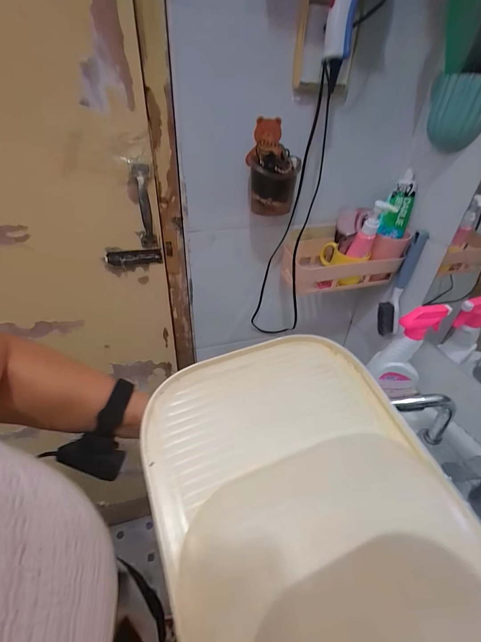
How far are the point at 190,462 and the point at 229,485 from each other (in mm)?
34

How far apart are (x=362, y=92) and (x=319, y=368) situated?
48.6 centimetres

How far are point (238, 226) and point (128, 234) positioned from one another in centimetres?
27.0

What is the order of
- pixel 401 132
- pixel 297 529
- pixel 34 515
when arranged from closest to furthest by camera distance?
pixel 34 515 < pixel 297 529 < pixel 401 132

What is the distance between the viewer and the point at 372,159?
60.4 cm

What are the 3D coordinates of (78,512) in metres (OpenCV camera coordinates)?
(-0.102, 0.121, 0.187)

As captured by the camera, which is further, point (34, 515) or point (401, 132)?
point (401, 132)

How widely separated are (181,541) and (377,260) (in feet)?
1.805

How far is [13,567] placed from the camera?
143mm

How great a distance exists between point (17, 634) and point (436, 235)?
0.674 metres

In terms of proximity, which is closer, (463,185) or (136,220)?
(463,185)

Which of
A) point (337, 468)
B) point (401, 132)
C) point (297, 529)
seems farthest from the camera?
point (401, 132)

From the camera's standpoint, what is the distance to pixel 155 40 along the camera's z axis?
0.336 metres

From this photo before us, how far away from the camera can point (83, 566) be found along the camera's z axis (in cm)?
16.7

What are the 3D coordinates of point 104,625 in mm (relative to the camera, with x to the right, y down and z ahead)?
(-74, 167, 163)

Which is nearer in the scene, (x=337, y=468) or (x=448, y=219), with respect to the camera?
(x=337, y=468)

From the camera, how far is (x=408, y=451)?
24.1 cm

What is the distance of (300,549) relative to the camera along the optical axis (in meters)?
0.202

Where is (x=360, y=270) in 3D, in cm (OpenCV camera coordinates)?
(23.6, -9.9, 58.1)

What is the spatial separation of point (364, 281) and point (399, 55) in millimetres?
360

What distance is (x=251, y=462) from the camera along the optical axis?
232mm

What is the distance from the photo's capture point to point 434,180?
520mm

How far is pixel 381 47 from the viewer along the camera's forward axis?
0.440m
